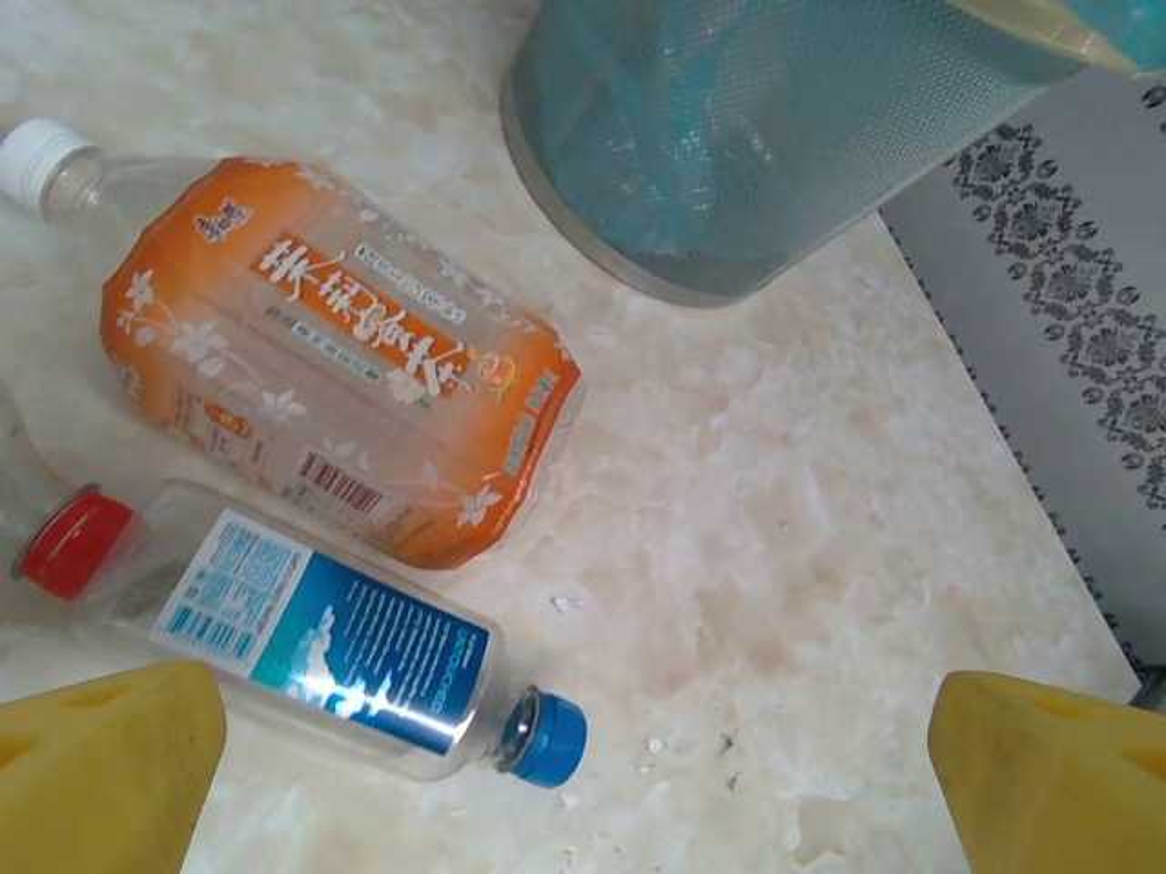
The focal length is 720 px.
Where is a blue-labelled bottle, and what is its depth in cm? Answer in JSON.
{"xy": [319, 638], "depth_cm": 20.4}
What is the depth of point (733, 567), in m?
0.37
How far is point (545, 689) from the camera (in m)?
0.30
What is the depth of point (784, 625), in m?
0.37
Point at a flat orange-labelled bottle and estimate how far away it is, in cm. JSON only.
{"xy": [330, 365], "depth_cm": 21.9}
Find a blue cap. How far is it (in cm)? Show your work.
Location: (543, 738)
Opposite edges: (540, 785), (567, 702)
Apparent span = √((567 − 540)² + (785 − 702)²) = 87 px
Real span ≈ 2.9 cm
Depth = focal length × real span ÷ apparent span = 720 × 2.9 ÷ 87 = 24.0 cm
